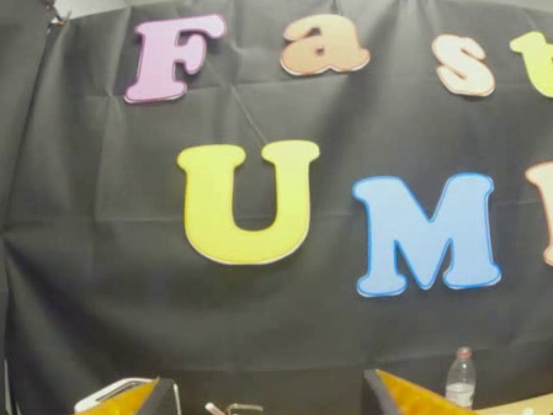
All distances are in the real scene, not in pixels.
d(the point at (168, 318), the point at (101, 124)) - 0.64 m
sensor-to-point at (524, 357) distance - 0.80 m
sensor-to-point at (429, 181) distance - 0.96 m
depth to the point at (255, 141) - 1.00 m
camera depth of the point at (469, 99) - 1.02 m
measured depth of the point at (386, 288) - 0.90 m
